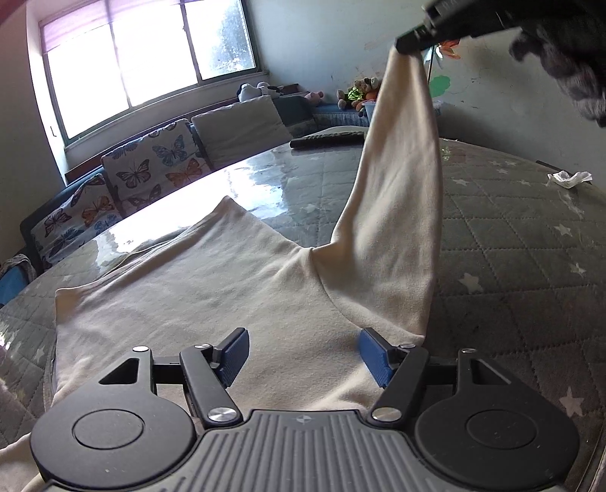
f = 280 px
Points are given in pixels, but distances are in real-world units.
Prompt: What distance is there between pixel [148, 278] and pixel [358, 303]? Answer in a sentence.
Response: The distance separating pixel [148, 278] and pixel [358, 303] is roughly 23.3 cm.

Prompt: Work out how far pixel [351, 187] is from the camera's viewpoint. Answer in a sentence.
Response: Pixel [351, 187] is at a depth of 36.5 cm.

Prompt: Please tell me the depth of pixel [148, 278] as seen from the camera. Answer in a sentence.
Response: Seen from the camera, pixel [148, 278] lies at a depth of 28.4 cm.

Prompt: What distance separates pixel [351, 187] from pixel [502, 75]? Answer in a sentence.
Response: As the crow flies, pixel [351, 187] to pixel [502, 75] is 139.5 cm.

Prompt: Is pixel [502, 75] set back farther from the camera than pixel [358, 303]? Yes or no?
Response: Yes

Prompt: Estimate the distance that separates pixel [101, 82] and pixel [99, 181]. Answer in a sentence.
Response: The distance from pixel [101, 82] to pixel [99, 181] is 130.6 cm.

